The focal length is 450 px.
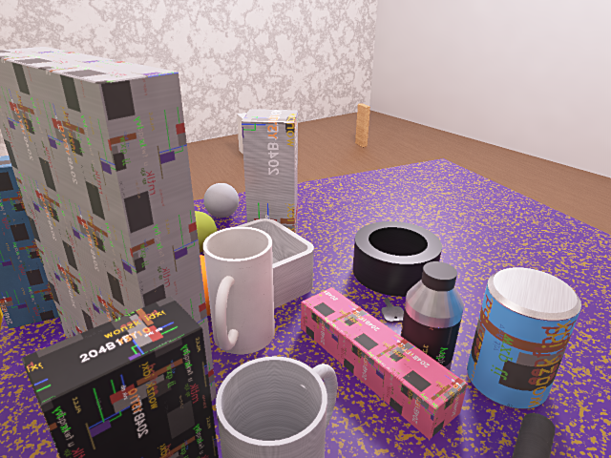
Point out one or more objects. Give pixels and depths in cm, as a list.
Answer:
- mug (276, 409): 33.3 cm
- bottle (433, 313): 40.3 cm
- box (385, 362): 40.6 cm

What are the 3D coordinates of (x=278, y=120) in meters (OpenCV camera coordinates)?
(-0.034, -0.137, 0.566)

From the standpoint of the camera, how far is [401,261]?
1.767ft

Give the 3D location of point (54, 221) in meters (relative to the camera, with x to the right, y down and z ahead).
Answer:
(-0.210, -0.006, 0.376)

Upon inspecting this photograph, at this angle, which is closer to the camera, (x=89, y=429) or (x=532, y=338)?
(x=89, y=429)

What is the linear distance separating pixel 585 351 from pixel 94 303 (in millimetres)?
491

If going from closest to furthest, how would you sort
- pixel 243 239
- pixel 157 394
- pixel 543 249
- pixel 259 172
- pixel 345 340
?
pixel 157 394 → pixel 345 340 → pixel 243 239 → pixel 259 172 → pixel 543 249

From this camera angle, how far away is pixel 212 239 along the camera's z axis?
45.4 cm

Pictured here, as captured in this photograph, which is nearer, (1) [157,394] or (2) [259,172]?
(1) [157,394]

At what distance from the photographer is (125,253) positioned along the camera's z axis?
304mm

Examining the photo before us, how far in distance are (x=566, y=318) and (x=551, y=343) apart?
0.025 meters

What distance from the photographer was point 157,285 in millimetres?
321

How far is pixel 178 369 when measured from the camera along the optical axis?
0.252 metres

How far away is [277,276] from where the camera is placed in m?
0.516

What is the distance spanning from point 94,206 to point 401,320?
347 millimetres

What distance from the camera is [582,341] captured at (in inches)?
19.28

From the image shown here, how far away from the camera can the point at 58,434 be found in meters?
0.217

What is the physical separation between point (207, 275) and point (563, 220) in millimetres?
610
